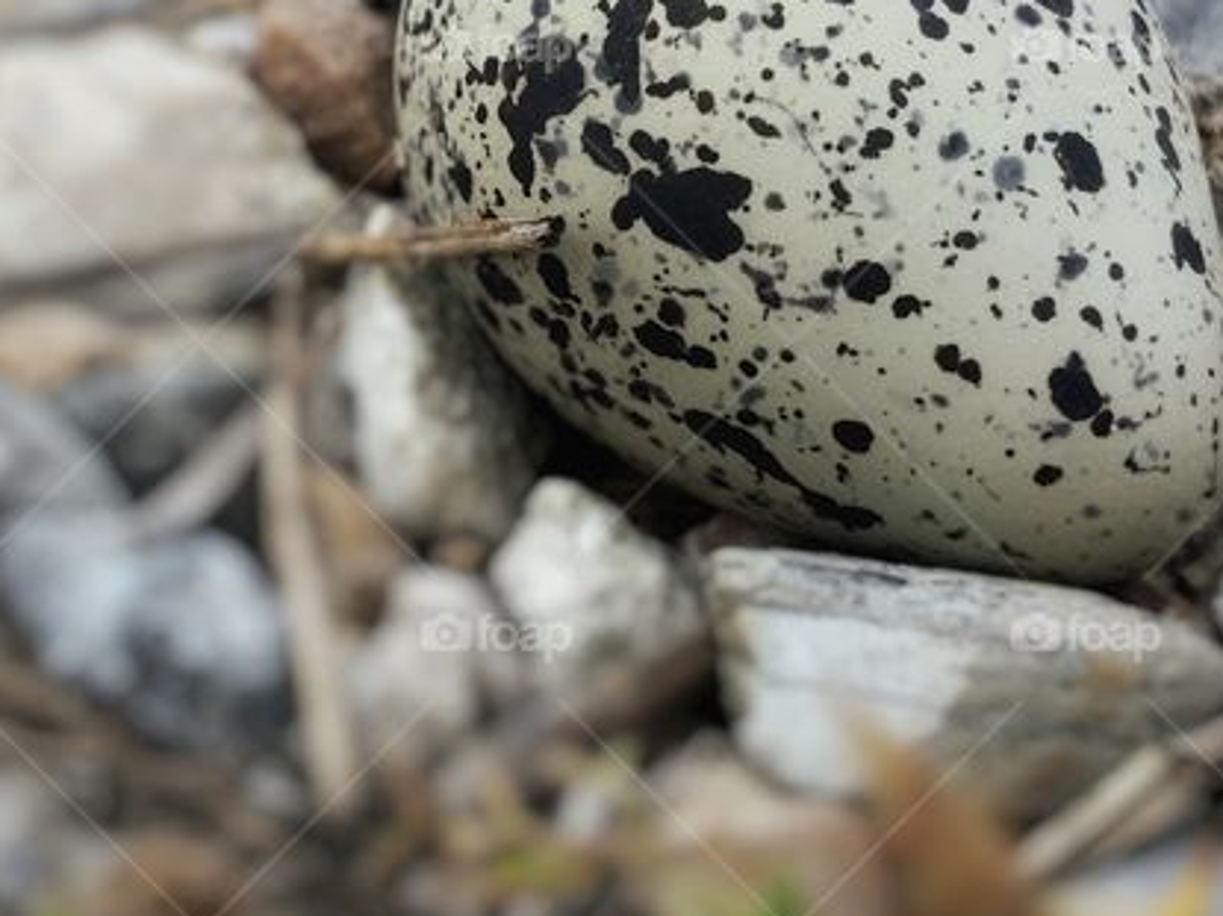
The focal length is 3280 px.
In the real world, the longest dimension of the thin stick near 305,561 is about 0.8 in.
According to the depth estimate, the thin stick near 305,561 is 5.1 in from the camera.
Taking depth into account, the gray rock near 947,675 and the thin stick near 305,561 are 1.1 in apart.
